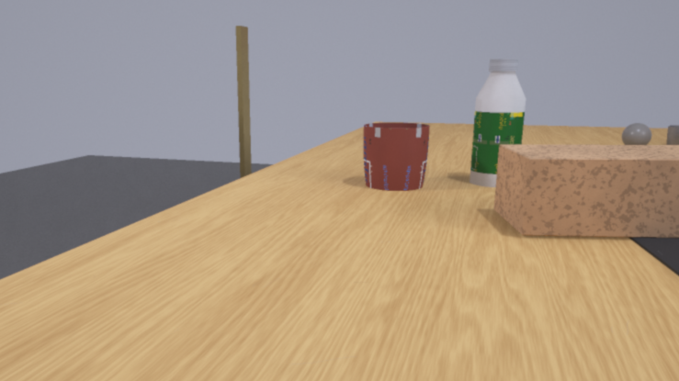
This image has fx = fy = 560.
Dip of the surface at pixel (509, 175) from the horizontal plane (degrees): 90
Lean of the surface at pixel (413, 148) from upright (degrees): 2
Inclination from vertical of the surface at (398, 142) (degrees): 1
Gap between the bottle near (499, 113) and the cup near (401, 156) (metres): 0.06
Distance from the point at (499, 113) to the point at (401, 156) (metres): 0.12
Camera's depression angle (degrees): 12
